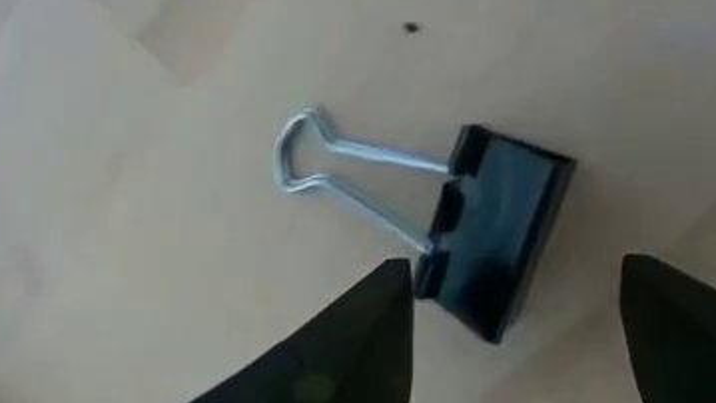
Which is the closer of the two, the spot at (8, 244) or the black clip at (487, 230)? black clip at (487, 230)
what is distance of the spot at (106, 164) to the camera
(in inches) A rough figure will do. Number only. 5
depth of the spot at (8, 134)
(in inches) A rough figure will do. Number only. 6
